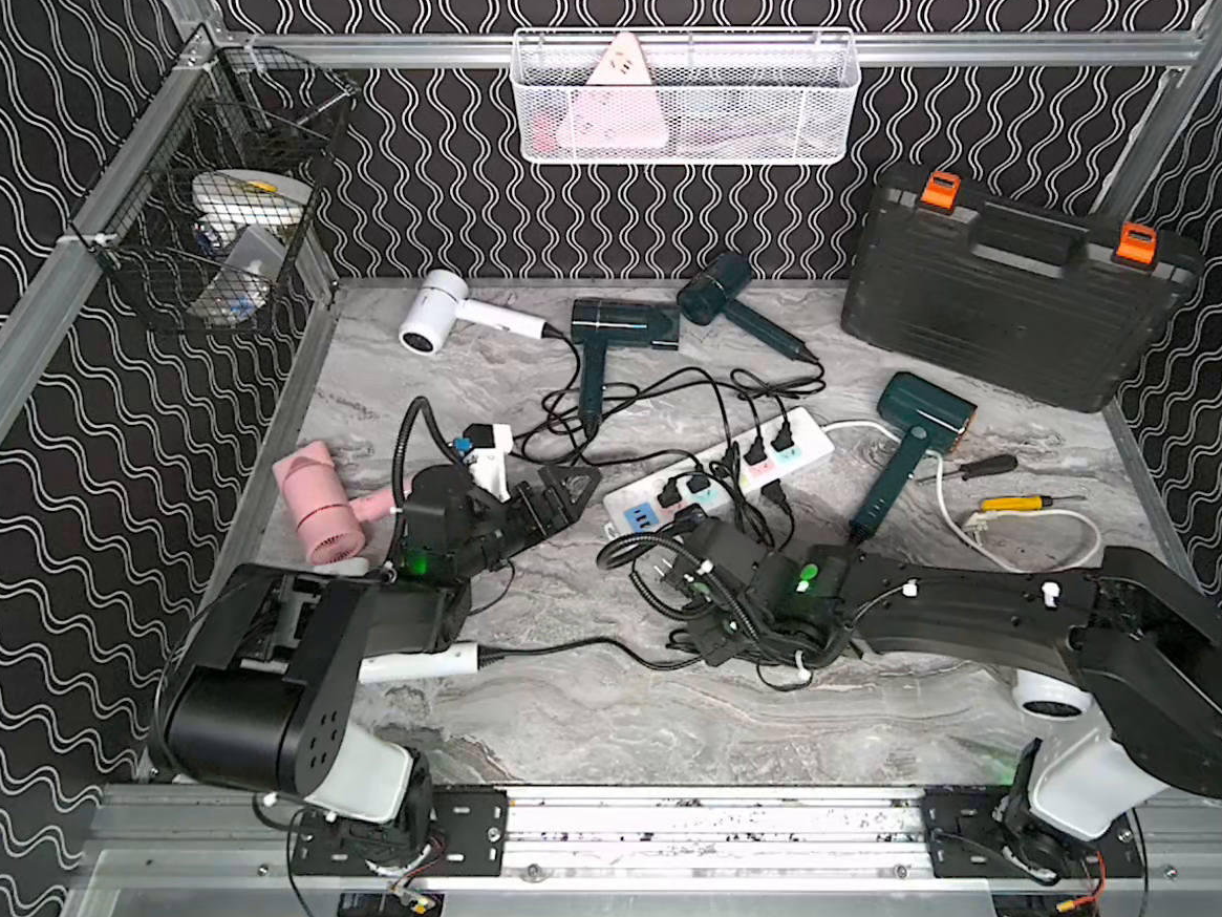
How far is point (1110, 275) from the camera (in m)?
0.89
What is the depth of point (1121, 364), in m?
0.97
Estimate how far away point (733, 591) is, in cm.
65.7
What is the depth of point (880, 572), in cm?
59.3
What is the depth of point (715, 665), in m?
0.75
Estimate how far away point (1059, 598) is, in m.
0.49
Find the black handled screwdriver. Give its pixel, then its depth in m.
(1003, 462), 1.021 m
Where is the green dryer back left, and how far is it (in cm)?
(598, 323), 110.9 cm
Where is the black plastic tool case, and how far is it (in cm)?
(1064, 310), 94.7 cm
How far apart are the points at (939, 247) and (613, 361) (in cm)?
46.5
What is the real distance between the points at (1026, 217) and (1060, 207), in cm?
29.0
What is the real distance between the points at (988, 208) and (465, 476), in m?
0.67
